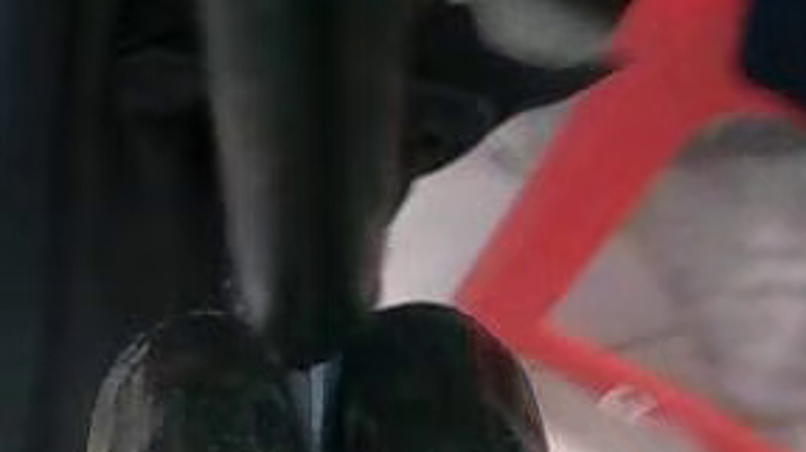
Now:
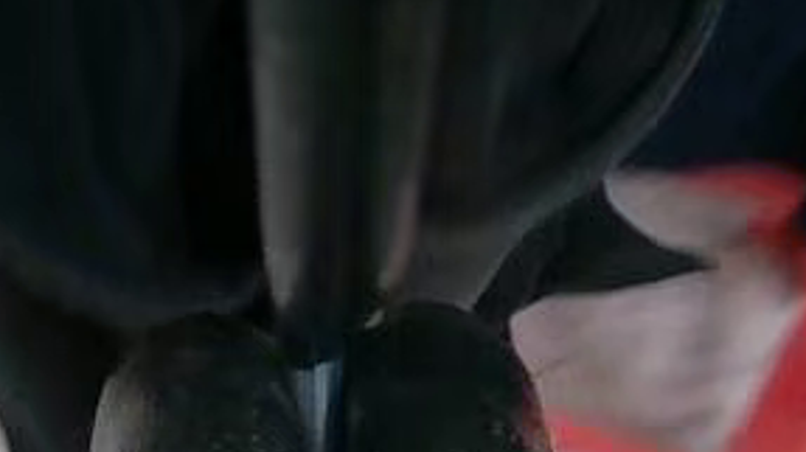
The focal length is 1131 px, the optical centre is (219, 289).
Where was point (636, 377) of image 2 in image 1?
[746, 364]
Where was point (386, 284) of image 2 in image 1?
on the gripper
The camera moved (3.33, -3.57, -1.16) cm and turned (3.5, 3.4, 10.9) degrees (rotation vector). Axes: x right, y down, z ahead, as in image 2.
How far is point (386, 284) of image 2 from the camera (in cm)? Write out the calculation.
Same point in image 1: it moves with the camera, so can't triangulate
Estimated depth ≈ 8.3 cm
